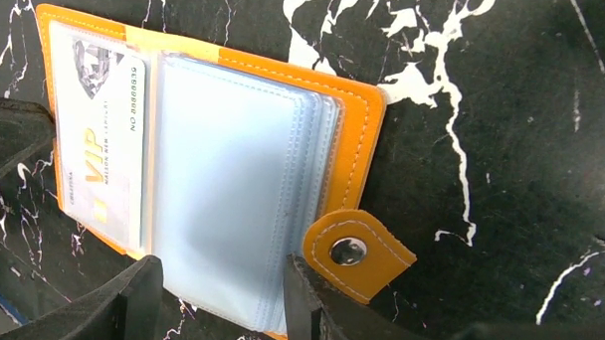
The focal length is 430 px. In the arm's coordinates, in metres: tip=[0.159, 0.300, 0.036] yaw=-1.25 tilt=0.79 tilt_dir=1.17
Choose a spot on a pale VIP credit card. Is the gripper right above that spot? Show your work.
Pale VIP credit card: at (97, 68)
Going straight down, the gripper lands at: (240, 252)
Offset right in the picture ≈ -0.069 m
Offset up in the picture ≈ 0.062 m
Picture right, in the arm's axes = (cos(yaw), sin(yaw)) = (cos(-1.25), sin(-1.25)) = (0.315, -0.949)
Picture up, in the arm's axes = (-sin(yaw), cos(yaw)) = (0.949, 0.315)
Move = offset right × picture right + offset up × picture up = -0.069 × (0.315, -0.949) + 0.062 × (0.949, 0.315) = (0.037, 0.085) m
New position = tip + move = (0.159, 0.300) + (0.037, 0.085) = (0.196, 0.385) m
Length of the move = √(0.037² + 0.085²) = 0.093 m
Lined up (within 0.02 m)? 0.093 ≥ 0.02, so no
